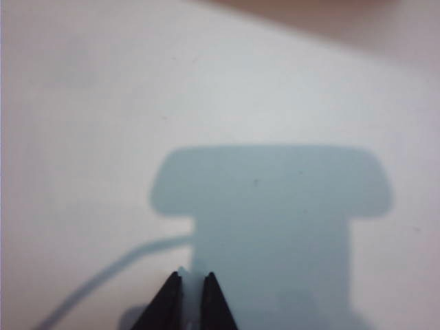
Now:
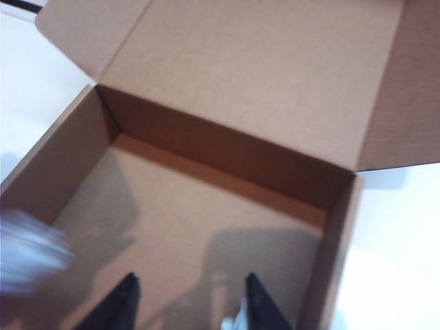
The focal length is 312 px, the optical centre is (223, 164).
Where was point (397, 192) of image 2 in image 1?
out of view
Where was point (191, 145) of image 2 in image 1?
out of view
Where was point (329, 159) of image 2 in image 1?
out of view
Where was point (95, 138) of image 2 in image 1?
out of view
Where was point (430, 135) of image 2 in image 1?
out of view
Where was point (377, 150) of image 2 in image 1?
out of view
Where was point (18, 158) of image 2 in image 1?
out of view
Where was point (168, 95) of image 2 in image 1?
out of view
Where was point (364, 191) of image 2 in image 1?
out of view
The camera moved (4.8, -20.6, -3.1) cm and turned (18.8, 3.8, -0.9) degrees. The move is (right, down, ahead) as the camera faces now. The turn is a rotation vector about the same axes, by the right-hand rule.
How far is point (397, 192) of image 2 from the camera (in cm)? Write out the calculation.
Same point in image 1: out of view, so can't triangulate
Depth ≈ 24.9 cm
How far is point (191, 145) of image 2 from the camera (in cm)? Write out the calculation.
Same point in image 1: out of view, so can't triangulate
Depth ≈ 24.9 cm
